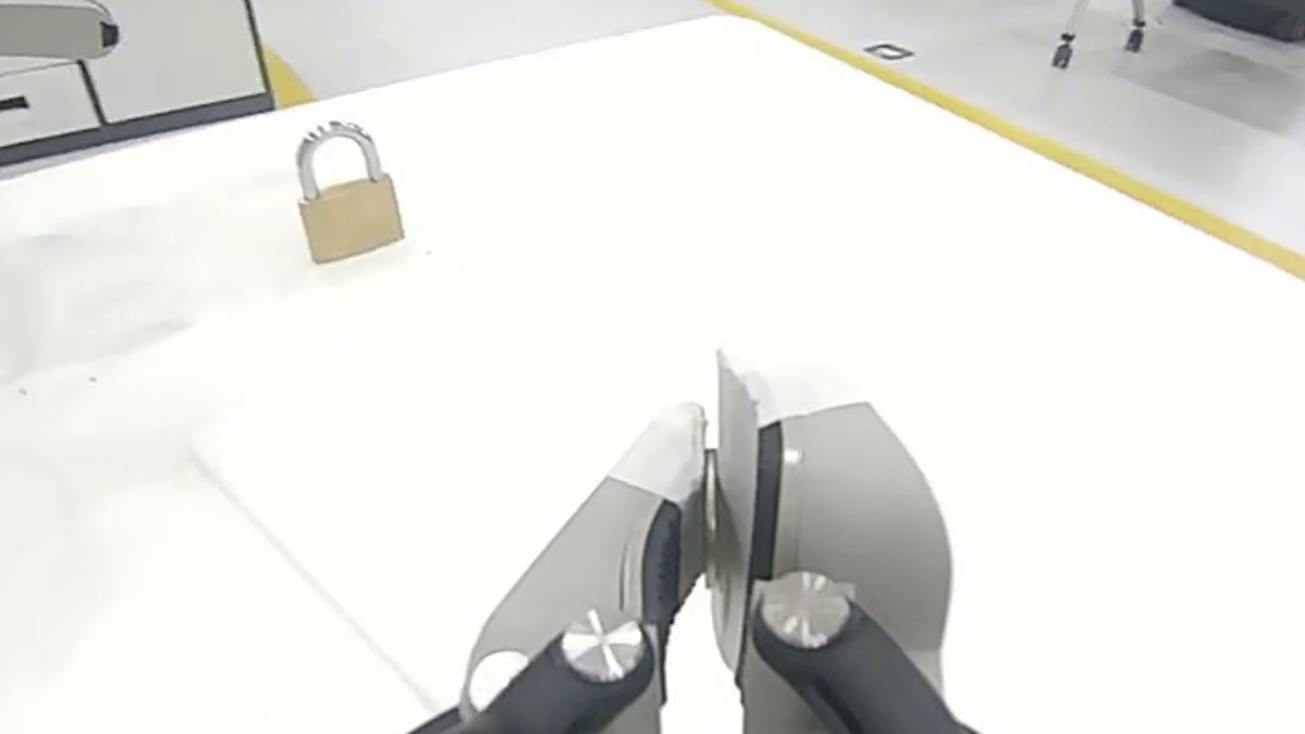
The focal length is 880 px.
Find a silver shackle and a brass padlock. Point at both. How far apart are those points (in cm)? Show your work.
Silver shackle: at (339, 129), depth ≈ 42.6 cm
Brass padlock: at (355, 216), depth ≈ 42.1 cm
Difference in the image plane ≈ 4.6 cm
Depth difference = 42.6 - 42.1 = 0.5 cm
Distance = √(difference in the image plane² + depth difference²) = √(4.6² + 0.5²) = 4.6 cm
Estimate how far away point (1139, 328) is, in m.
0.399
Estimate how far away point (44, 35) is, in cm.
33.0
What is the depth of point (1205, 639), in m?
0.272
